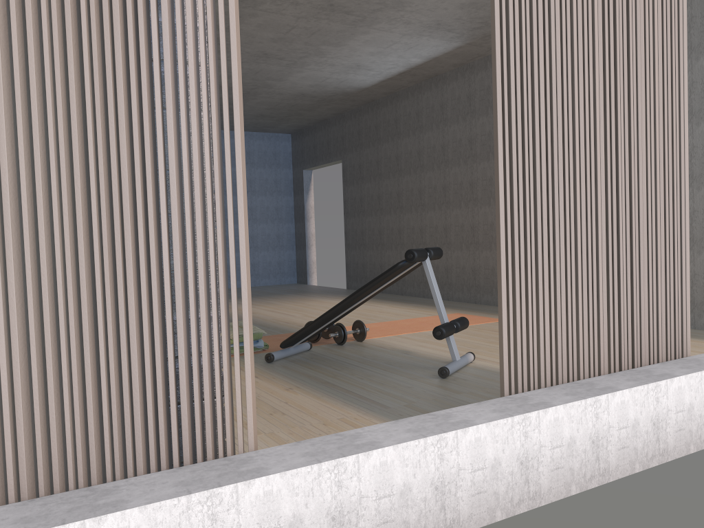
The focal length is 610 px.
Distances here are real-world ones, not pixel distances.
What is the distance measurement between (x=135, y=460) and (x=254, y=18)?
4.61 meters

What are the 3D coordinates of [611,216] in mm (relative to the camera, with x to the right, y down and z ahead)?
(1036, -188, 2434)

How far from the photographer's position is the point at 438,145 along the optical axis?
7.52 m

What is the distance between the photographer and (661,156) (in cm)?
256

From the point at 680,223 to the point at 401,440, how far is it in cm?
174

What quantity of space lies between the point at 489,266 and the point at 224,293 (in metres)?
5.55

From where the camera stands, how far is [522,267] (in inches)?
85.7

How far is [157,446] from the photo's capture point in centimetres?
158

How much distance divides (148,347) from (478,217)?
5.82 meters

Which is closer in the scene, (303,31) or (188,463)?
(188,463)

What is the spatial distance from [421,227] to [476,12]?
3.09 meters

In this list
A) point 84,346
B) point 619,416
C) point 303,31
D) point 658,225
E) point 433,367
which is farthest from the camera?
point 303,31

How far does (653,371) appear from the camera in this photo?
2399 millimetres

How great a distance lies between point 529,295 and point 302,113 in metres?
7.75

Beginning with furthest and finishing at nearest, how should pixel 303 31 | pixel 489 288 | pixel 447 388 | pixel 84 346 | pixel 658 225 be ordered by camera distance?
pixel 489 288, pixel 303 31, pixel 447 388, pixel 658 225, pixel 84 346

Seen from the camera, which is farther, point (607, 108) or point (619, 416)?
point (607, 108)

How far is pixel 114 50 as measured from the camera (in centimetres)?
152

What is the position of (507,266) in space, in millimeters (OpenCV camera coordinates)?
(551, 9, 2156)

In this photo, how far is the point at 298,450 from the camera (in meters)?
1.65

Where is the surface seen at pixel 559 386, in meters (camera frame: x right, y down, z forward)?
(0.75, 0.45, 2.22)

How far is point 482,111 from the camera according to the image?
6819 mm

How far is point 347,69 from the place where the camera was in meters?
7.03

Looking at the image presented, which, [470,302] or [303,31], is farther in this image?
[470,302]
